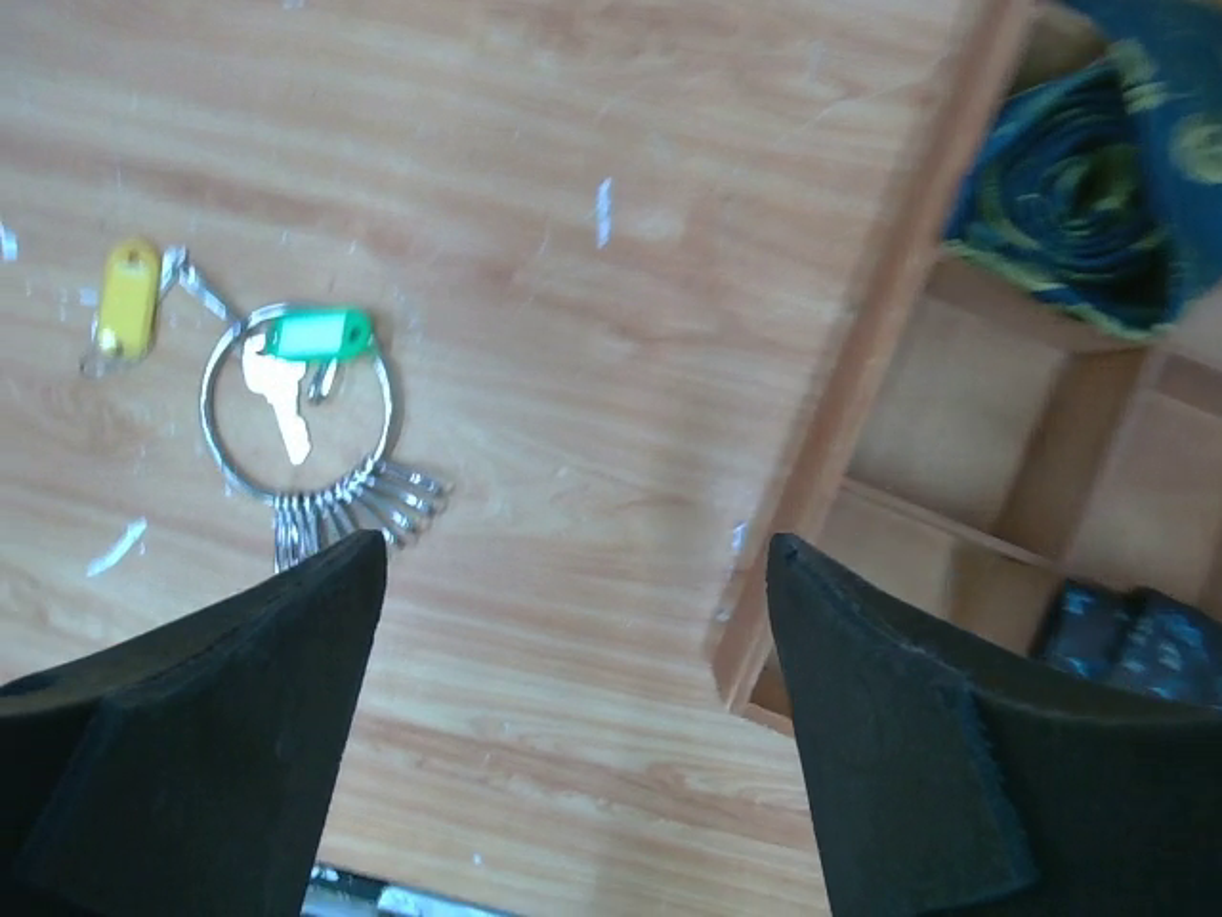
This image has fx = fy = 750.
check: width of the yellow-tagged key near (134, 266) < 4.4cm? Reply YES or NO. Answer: YES
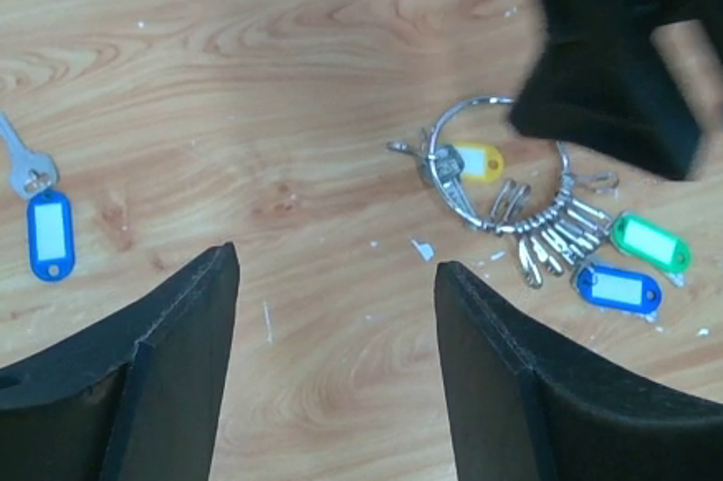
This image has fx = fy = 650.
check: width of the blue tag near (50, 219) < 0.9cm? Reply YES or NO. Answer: NO
